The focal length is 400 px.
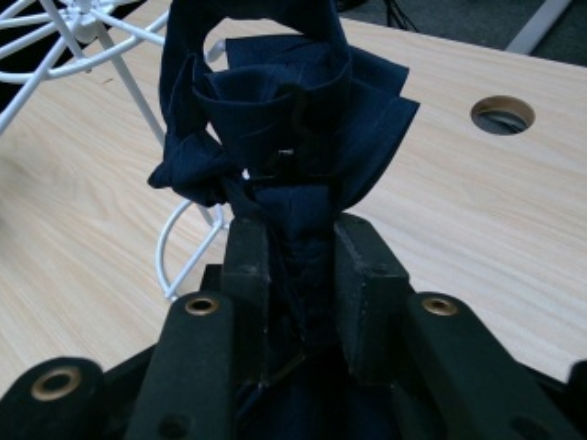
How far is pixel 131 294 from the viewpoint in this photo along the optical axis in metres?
0.318

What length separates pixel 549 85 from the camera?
0.365 m

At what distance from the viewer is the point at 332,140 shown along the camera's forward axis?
0.094 m

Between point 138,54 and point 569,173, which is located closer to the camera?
point 569,173

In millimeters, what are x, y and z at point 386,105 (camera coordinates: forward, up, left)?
(92, 26, -21)

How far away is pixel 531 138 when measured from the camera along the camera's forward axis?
1.107 ft

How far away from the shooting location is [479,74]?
38.5 cm

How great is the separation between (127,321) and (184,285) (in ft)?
0.174

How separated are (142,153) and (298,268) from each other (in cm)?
36.6

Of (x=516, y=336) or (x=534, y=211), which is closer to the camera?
(x=516, y=336)

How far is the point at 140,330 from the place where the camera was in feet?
0.980

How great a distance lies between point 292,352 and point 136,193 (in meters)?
0.333

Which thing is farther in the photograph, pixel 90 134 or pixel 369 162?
pixel 90 134

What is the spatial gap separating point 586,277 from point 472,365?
272 mm

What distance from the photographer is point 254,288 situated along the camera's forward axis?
0.069m

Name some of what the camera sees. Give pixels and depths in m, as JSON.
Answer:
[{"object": "navy cloth", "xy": [287, 120], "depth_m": 0.085}]

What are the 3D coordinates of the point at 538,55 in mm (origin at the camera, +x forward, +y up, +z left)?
(1223, 482, -715)

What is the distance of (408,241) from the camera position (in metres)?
0.305
